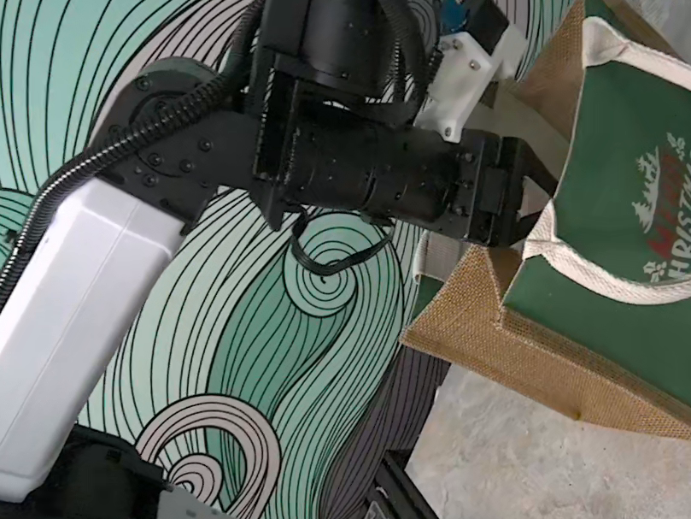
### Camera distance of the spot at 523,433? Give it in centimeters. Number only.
59.7

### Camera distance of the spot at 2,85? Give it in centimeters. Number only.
63.6

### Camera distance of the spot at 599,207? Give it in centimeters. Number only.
32.8

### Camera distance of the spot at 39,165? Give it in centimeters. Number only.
65.8

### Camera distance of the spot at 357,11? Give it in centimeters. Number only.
29.9

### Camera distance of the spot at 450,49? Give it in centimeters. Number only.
36.4

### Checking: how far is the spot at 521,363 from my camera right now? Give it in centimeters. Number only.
45.8

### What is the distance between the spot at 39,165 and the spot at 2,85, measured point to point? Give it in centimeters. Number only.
7.5

